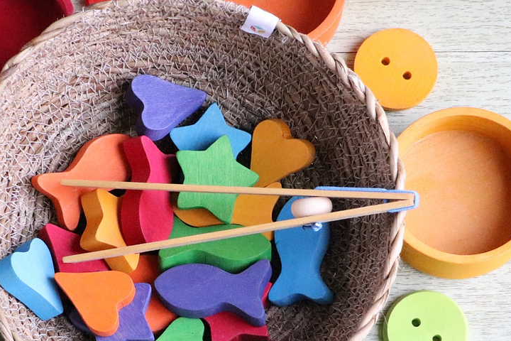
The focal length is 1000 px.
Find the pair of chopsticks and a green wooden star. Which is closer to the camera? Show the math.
Pair of chopsticks: at (344, 214), depth ≈ 50.8 cm
Green wooden star: at (213, 175), depth ≈ 57.6 cm
Comparison: 50.8 < 57.6
Closer to the camera: pair of chopsticks
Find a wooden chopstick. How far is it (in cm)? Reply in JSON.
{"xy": [235, 231], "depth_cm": 52.4}
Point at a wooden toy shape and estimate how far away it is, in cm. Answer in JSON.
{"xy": [215, 291], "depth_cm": 55.9}
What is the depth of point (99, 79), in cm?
59.2
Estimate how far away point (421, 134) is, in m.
0.621
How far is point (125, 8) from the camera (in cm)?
55.8
